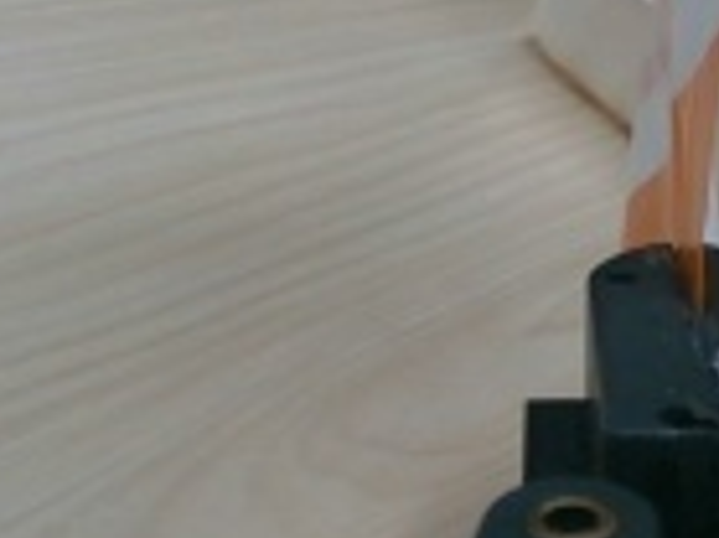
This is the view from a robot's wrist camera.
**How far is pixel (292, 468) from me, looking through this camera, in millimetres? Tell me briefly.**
Pixel (292, 468) has a depth from the camera of 250 millimetres.

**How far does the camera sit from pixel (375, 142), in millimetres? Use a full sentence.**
From the viewpoint of this photo, pixel (375, 142) is 354 millimetres away.

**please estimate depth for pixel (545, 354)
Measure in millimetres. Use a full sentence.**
From the viewpoint of this photo, pixel (545, 354) is 301 millimetres away.

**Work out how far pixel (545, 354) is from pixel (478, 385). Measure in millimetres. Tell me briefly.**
Pixel (545, 354) and pixel (478, 385) are 27 millimetres apart.

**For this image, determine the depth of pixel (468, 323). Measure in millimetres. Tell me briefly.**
The camera's distance to pixel (468, 323) comes out to 302 millimetres.

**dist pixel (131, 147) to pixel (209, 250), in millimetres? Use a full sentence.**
Measured point to point, pixel (131, 147) and pixel (209, 250) are 42 millimetres apart.

